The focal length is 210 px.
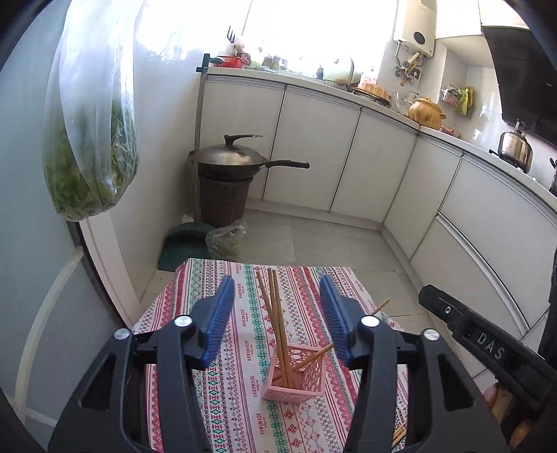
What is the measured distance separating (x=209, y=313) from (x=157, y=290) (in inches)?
28.88

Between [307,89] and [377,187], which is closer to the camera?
[307,89]

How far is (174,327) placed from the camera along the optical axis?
0.239 ft

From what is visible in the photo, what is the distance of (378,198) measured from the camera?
47.58 inches

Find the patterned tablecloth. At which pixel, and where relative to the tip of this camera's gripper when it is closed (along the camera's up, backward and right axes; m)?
(244, 400), offset (-0.243, -0.128, -0.055)

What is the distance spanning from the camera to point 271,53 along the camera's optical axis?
3.859 feet

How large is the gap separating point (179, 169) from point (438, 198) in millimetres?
1221

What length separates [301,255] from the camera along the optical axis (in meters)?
1.024

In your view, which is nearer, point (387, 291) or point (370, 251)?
point (387, 291)

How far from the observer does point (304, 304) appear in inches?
17.81

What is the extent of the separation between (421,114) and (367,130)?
0.358 m

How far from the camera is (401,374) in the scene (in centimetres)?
32.0

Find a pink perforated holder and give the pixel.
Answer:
(298, 374)

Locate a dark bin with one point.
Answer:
[223, 202]

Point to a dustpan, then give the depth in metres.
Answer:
(185,244), 0.830 metres

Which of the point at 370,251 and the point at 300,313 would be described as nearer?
the point at 300,313

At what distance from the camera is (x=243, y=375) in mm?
298

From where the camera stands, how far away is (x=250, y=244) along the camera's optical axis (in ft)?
3.325

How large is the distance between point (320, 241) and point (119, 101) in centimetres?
112.2

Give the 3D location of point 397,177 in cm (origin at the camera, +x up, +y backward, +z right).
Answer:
(30.4, -112.6, 71.2)

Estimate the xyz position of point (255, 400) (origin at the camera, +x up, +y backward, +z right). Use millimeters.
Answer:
(-279, -264, -38)

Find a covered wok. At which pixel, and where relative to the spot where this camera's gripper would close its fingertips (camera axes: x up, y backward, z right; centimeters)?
(229, 159), offset (30.0, -65.5, -18.8)

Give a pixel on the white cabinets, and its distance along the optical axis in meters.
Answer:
(312, 146), 1.035 meters
